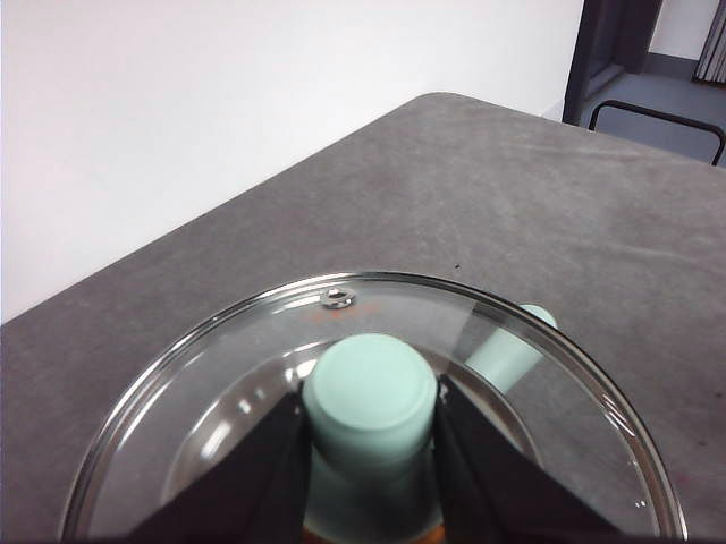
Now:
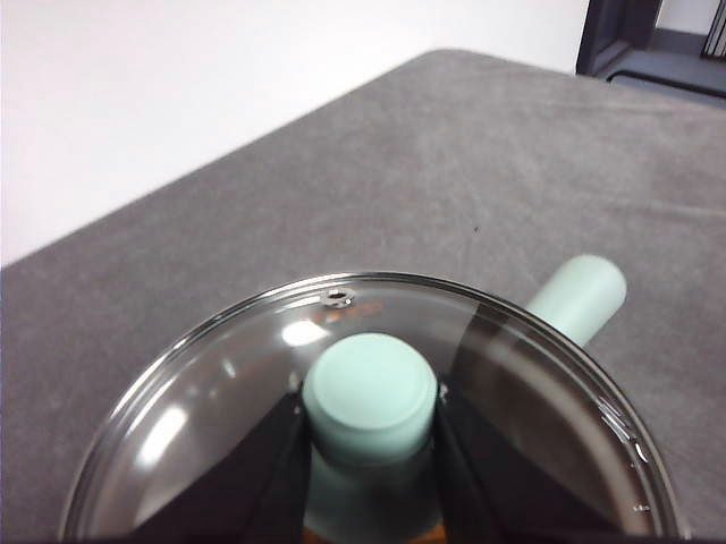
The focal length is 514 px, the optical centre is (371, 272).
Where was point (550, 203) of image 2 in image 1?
[523, 243]
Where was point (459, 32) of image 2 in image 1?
[451, 76]
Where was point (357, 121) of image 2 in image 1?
[357, 164]
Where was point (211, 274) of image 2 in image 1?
[230, 304]
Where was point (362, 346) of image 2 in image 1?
moved
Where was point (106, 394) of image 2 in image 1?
hidden
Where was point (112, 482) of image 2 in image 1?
moved
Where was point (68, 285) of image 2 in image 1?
[108, 312]
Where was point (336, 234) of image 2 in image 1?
[336, 269]
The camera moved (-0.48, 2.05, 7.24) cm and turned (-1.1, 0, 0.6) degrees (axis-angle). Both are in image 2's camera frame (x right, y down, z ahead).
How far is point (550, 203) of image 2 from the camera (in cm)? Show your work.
Match in image 1: (523, 243)
Lens distortion: small
Without the rotation = (523, 243) rotated by (1.1, 0, -0.6) degrees = (523, 231)
Shift in y = 231 - 203 = 28 px
Pixels from centre = 231 - 272 = -41 px
Depth = (focal length * move down - pixels from centre * move ahead) / shift = (514 * 2.05 - (-41) * 7.24) / 28 = (1053.7 - (-296.84)) / 28 = 1350.54 / 28 = 48.2 cm
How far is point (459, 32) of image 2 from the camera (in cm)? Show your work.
Match in image 1: (451, 76)
Lens distortion: small
Without the rotation = (451, 76) rotated by (1.1, 0, -0.6) degrees = (449, 64)
Shift in y = 64 - 32 = 32 px
Pixels from centre = 64 - 272 = -208 px
Depth = (focal length * move down - pixels from centre * move ahead) / shift = (514 * 2.05 - (-208) * 7.24) / 32 = (1053.7 - (-1505.92)) / 32 = 2559.62 / 32 = 80.0 cm
